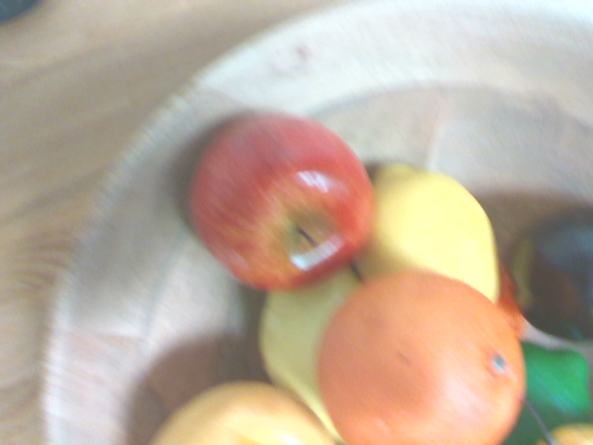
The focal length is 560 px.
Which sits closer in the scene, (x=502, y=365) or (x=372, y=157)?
(x=502, y=365)

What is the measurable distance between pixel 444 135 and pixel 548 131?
1.83 inches

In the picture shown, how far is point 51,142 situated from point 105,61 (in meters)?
0.063

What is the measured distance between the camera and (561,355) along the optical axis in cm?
25.0

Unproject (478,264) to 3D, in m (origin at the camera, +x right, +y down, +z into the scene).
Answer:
(0.077, 0.020, 0.240)

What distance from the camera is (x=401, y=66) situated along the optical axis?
25.3 cm

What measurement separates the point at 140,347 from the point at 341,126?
14.0 centimetres

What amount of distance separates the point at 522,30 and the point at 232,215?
0.475 feet

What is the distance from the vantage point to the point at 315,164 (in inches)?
8.43

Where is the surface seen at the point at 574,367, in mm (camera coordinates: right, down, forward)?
(121, 65, 247)

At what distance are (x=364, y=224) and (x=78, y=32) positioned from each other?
0.259 m

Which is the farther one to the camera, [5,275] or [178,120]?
[5,275]

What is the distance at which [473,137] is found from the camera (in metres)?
0.273

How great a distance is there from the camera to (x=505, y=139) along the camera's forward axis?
0.270 m

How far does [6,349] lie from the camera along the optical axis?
1.159 ft

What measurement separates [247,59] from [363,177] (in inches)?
2.76

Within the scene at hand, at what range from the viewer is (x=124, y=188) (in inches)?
9.37

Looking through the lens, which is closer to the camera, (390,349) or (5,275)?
(390,349)

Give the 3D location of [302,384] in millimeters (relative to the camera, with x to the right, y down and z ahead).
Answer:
(2, 71, 241)

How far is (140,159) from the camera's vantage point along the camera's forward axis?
0.238 metres

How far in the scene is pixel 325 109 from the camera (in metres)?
0.264
